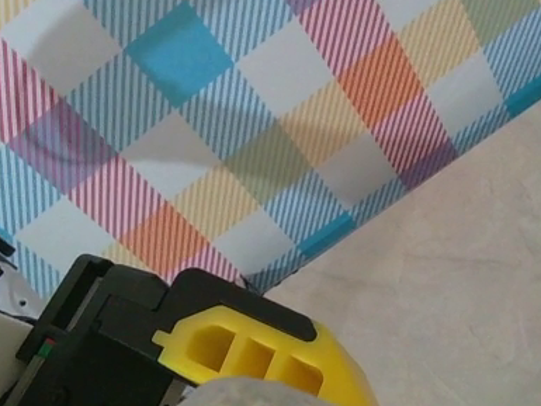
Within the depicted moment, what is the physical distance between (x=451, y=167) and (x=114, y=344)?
60.7 centimetres

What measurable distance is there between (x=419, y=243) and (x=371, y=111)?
187mm

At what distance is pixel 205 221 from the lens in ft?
2.43

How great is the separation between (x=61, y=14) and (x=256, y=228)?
34.6cm

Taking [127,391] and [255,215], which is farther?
[255,215]

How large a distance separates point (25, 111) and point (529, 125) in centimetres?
58.3

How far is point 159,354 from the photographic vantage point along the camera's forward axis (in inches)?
5.31

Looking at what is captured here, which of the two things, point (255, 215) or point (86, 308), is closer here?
point (86, 308)

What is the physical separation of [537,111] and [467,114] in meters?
0.10

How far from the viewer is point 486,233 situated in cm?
58.1

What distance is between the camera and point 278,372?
12.8 cm

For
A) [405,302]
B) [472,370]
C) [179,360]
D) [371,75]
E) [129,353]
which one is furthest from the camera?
[371,75]

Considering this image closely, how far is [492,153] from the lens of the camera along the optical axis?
66.2 centimetres

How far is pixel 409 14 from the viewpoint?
658 mm

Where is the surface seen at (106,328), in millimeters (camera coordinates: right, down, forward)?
(-42, 32, 143)

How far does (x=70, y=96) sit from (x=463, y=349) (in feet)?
1.62

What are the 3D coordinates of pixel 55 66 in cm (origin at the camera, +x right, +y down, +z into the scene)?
(-23.0, -14.5, 61.3)

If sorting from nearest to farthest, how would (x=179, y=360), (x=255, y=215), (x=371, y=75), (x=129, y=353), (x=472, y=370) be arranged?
(x=179, y=360)
(x=129, y=353)
(x=472, y=370)
(x=371, y=75)
(x=255, y=215)

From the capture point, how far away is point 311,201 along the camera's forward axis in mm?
759

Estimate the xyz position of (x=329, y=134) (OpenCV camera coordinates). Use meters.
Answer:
(0.077, -0.088, 0.713)

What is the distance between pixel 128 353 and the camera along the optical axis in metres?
0.15

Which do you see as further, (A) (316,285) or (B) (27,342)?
(A) (316,285)

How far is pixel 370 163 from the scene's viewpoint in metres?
0.75
